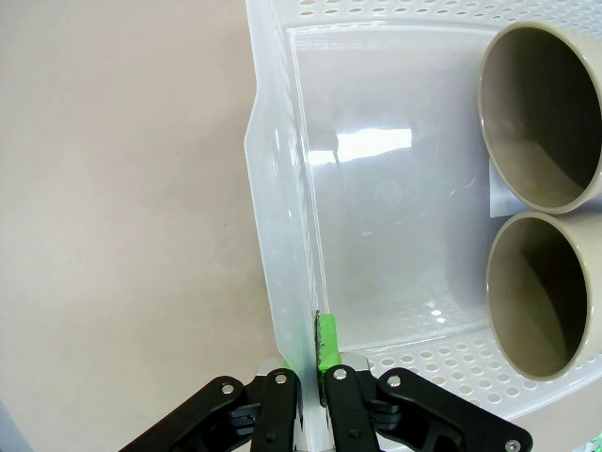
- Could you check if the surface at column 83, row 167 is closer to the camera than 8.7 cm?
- no
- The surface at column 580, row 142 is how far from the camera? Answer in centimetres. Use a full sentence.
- From where the picture was taken, the surface at column 580, row 142 is about 14.0 cm away.
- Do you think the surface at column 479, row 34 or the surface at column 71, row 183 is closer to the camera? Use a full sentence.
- When the surface at column 479, row 34 and the surface at column 71, row 183 are compared by distance to the camera, the closer is the surface at column 479, row 34.
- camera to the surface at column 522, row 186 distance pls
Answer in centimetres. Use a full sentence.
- The estimated depth of the surface at column 522, row 186 from the camera is 14.4 cm.
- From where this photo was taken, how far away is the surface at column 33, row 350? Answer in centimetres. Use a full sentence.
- The camera sees the surface at column 33, row 350 at a depth of 24.7 cm.
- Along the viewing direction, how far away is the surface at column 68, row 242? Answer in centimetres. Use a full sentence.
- From the lens, the surface at column 68, row 242 is about 21.4 cm away.
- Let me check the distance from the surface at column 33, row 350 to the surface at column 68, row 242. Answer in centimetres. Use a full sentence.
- From the surface at column 33, row 350 to the surface at column 68, row 242 it is 14.5 cm.
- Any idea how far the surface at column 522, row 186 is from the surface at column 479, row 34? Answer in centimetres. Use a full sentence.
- Going straight from the surface at column 522, row 186 to the surface at column 479, row 34 covers 10.1 cm.
